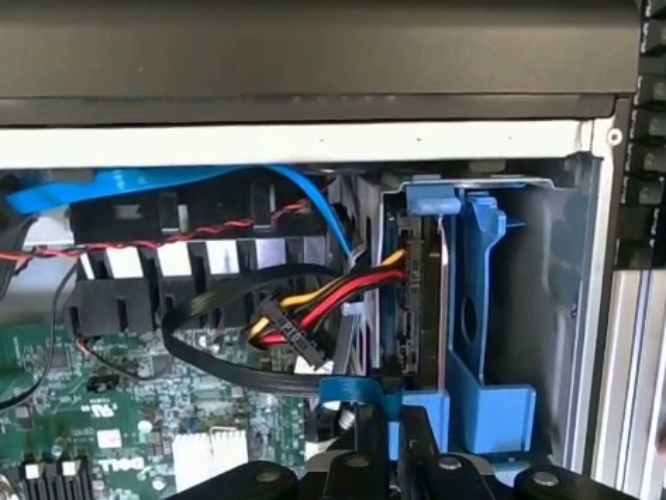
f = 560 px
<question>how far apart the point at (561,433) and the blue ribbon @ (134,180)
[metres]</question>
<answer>~0.174 metres</answer>
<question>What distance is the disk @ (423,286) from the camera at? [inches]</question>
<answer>~7.5 inches</answer>
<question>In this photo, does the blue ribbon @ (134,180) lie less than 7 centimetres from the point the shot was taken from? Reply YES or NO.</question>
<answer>NO</answer>
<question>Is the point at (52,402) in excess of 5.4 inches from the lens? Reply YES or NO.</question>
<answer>YES</answer>
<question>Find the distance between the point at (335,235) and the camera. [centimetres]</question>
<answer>~23.4 centimetres</answer>
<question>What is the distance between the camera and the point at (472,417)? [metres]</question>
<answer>~0.206 metres</answer>
